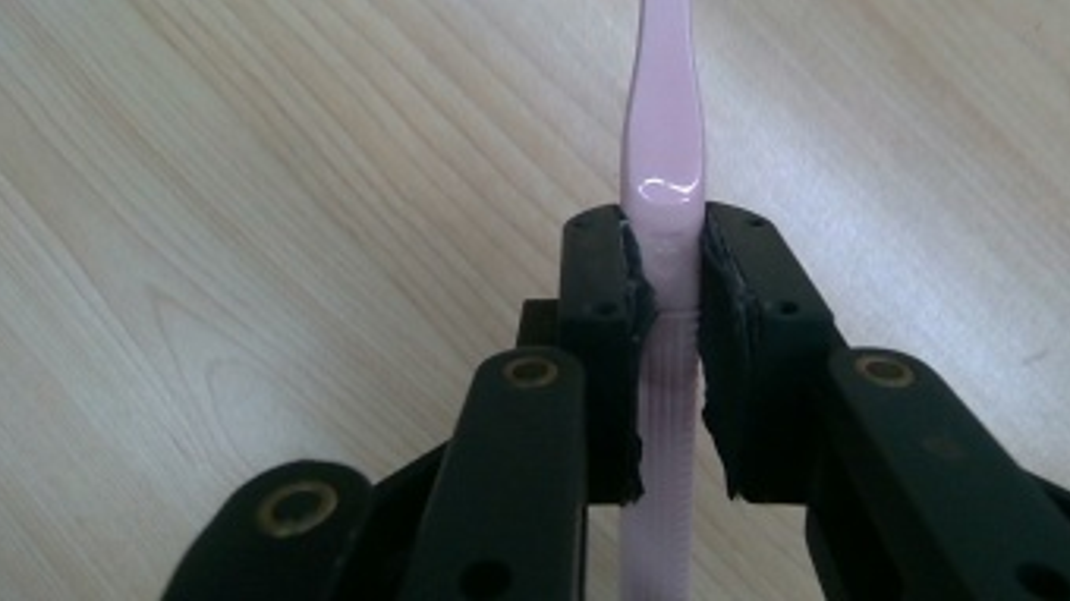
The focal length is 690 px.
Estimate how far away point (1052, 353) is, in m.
0.188
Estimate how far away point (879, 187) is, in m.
0.195
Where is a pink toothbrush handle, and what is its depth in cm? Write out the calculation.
Pixel: (662, 146)
Edges: (627, 223), (703, 223)
Span in pixels = 703 - 627 = 76 px
Actual span: about 1.1 cm
Depth = focal length * actual span / span in pixels = 690 * 1.1 / 76 = 10.0 cm
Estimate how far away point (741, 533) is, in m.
0.190
